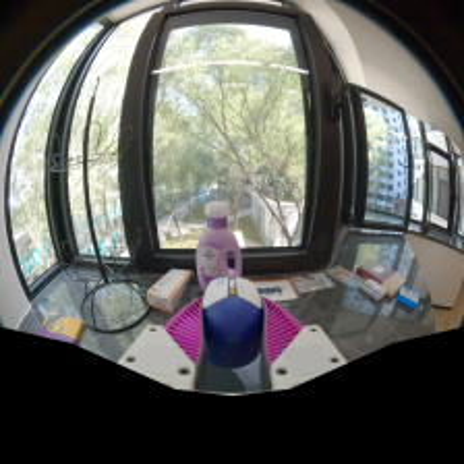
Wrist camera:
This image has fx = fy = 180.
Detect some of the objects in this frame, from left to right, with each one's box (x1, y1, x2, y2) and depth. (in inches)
1. black wire stand: [68, 81, 151, 334], 17.2 in
2. white orange box: [147, 269, 193, 313], 17.1 in
3. purple detergent bottle: [195, 201, 242, 290], 18.2 in
4. white box: [360, 280, 387, 300], 17.5 in

